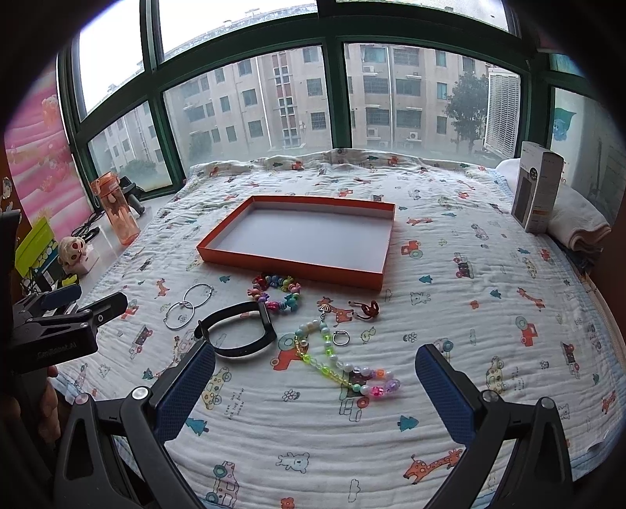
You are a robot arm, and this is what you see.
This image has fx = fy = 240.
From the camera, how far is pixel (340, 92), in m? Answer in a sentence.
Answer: From where the picture was taken, pixel (340, 92) is about 0.514 m away.
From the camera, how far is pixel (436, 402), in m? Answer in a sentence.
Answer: From where the picture was taken, pixel (436, 402) is about 0.079 m away.
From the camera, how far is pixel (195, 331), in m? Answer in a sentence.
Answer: From where the picture was taken, pixel (195, 331) is about 0.257 m away.
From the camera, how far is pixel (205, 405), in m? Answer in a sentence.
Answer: From where the picture was taken, pixel (205, 405) is about 0.199 m away.
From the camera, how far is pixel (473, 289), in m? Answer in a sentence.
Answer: From where the picture was taken, pixel (473, 289) is about 0.273 m away.
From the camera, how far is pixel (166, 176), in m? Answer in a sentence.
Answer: From where the picture was taken, pixel (166, 176) is about 0.784 m away.
